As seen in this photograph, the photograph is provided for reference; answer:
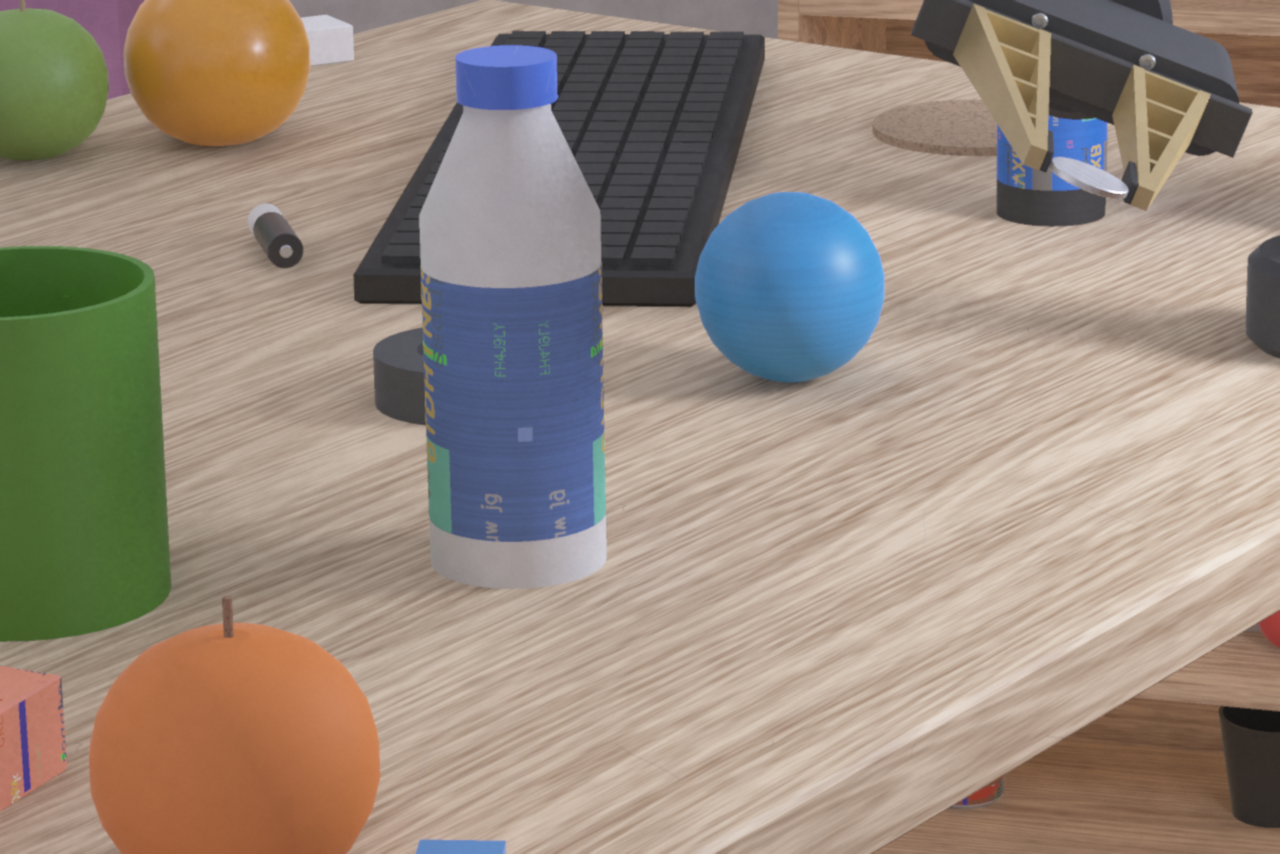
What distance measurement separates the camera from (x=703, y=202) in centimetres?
158.7

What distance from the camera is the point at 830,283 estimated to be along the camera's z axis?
1361 millimetres

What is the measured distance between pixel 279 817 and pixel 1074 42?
1.202 feet

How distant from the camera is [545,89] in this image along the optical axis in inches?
46.01

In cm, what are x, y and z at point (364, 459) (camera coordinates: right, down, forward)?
(-9.2, 1.1, 132.0)

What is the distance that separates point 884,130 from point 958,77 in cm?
13.0

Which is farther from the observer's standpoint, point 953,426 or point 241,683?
point 953,426

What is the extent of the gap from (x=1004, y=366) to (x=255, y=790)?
52.7 cm

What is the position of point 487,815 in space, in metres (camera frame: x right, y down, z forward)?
(-0.040, 0.101, 1.031)

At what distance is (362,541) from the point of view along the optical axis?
1241 mm

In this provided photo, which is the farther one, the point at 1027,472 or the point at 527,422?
the point at 1027,472

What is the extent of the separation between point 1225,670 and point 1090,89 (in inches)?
67.41

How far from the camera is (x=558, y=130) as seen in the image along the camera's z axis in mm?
1179

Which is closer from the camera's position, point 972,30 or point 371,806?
point 371,806

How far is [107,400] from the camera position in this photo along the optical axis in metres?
1.151

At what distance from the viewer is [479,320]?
1.173m

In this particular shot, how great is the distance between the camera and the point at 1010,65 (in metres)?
1.130
